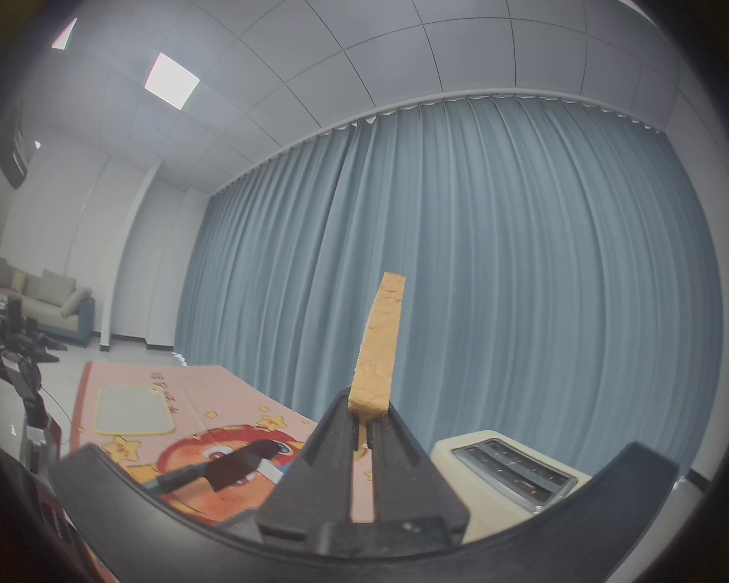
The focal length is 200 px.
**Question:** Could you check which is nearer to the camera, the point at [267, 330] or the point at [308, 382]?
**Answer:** The point at [308, 382].

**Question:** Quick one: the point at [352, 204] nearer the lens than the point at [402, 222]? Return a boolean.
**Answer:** False

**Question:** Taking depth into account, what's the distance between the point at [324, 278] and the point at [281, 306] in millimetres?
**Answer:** Roughly 385 millimetres.

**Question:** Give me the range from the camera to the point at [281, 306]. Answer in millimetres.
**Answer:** Roughly 1294 millimetres.

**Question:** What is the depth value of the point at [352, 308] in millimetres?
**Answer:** Roughly 1110 millimetres.

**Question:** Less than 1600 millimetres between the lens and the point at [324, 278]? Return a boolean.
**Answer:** True

